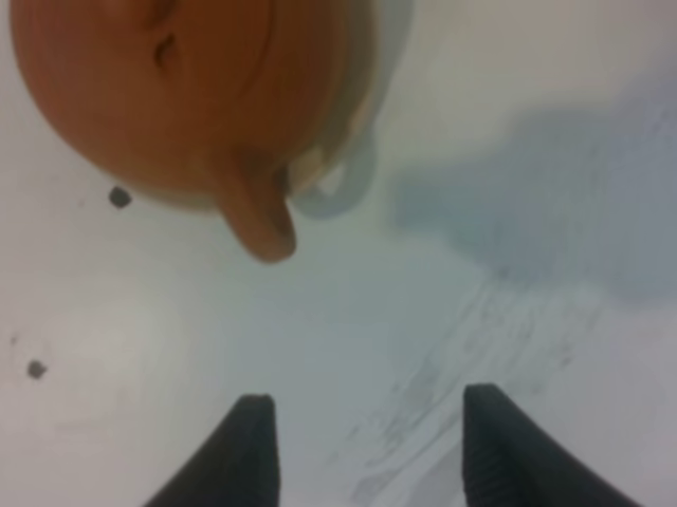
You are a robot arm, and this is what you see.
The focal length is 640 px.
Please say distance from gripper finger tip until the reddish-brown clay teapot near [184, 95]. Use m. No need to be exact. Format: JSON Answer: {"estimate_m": 0.09}
